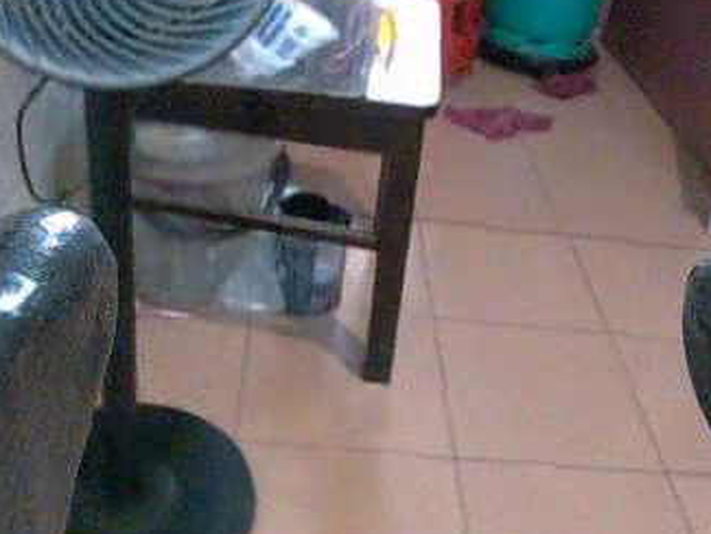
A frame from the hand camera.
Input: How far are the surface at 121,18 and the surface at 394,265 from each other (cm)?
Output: 55 cm
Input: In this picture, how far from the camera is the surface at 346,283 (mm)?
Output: 1324 mm
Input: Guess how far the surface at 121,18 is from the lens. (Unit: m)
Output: 0.60 m
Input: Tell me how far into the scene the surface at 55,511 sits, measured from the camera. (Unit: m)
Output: 0.08 m
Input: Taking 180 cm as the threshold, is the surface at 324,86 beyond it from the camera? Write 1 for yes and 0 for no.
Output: 0
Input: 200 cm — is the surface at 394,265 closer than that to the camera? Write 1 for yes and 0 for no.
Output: 1
